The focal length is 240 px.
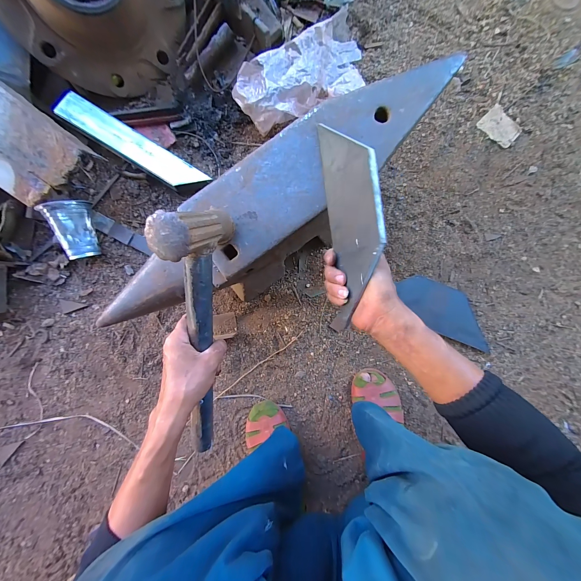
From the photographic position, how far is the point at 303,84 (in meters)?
0.479

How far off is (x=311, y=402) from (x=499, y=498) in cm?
42.9

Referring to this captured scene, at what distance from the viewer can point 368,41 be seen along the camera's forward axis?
54.3 cm

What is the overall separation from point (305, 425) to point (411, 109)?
0.611 meters

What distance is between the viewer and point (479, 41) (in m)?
0.528

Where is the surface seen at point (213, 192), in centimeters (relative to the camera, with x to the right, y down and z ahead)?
(-11.3, -14.4, 35.9)

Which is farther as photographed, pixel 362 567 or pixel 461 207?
pixel 461 207

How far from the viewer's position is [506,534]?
4.87 inches

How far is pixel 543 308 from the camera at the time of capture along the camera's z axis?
0.511 metres

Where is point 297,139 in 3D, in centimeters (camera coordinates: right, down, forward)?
(1.1, -22.1, 35.8)

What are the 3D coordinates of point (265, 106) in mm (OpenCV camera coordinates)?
(-49, -365, 483)

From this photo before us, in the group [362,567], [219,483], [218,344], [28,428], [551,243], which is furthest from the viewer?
[28,428]

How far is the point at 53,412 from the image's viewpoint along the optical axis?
0.574 m

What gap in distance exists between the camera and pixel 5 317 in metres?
0.564

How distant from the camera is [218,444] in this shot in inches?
21.88

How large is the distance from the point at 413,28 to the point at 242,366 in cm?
83.8

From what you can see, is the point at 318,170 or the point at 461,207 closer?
the point at 318,170

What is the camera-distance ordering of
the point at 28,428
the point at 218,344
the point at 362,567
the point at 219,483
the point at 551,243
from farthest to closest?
1. the point at 28,428
2. the point at 551,243
3. the point at 218,344
4. the point at 219,483
5. the point at 362,567

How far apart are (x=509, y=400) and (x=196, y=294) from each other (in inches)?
14.66

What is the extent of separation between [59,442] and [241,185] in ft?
2.401

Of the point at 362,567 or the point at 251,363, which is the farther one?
the point at 251,363

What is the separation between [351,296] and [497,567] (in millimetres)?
236

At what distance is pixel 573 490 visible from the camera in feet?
0.699
